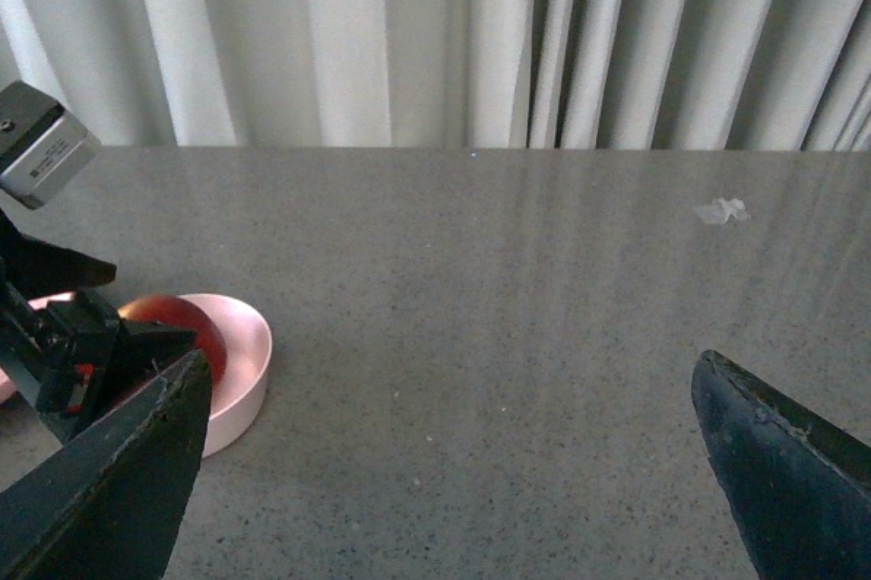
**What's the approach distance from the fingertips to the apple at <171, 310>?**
22.1 centimetres.

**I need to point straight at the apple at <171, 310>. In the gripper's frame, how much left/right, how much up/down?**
Left 15.7 centimetres; down 15.7 centimetres.

